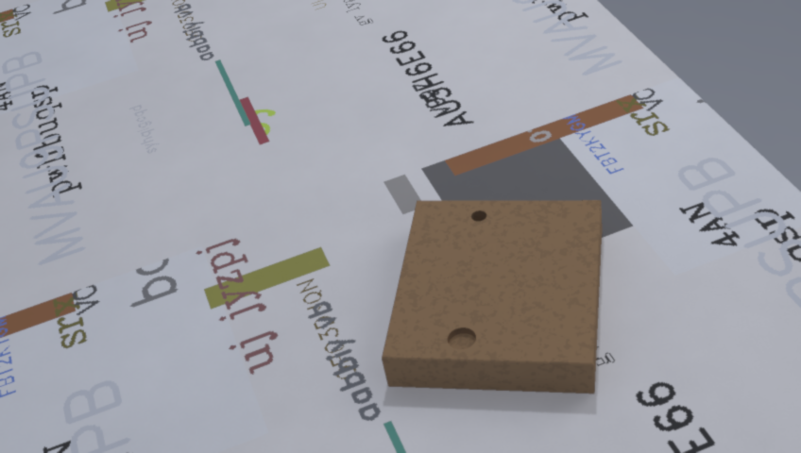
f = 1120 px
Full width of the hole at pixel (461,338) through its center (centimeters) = 1.2
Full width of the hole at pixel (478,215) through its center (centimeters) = 0.7
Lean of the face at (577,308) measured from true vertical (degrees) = 90
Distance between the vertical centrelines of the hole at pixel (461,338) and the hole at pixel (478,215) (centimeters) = 7.6
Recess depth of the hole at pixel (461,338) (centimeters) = 0.4
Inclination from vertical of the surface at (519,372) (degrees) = 0
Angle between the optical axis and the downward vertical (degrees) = 48
